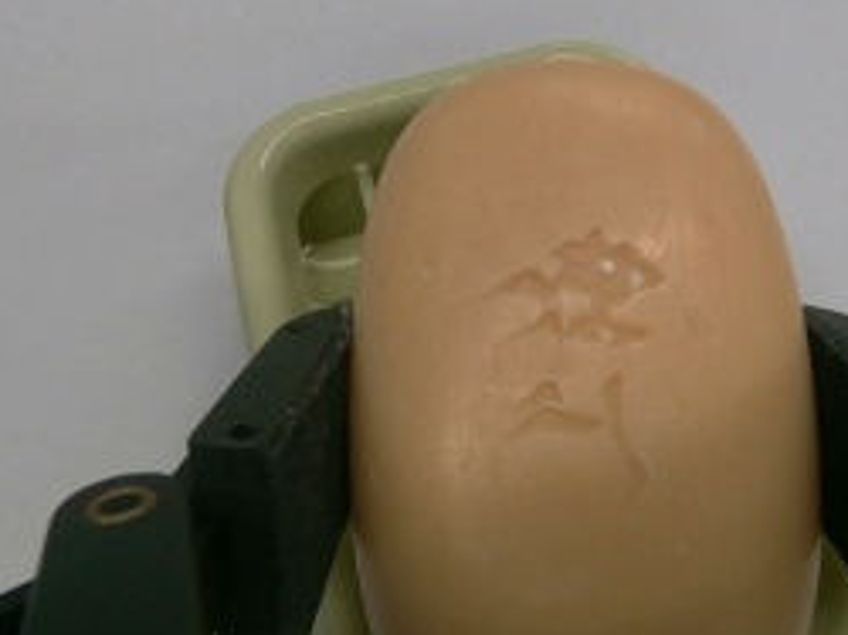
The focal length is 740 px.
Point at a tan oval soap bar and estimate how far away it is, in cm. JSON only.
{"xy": [581, 402], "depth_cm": 7.4}
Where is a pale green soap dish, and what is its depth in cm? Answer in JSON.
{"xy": [306, 161], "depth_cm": 13.6}
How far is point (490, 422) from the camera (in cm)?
7.4
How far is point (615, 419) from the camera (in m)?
0.074
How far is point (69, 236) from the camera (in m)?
0.162
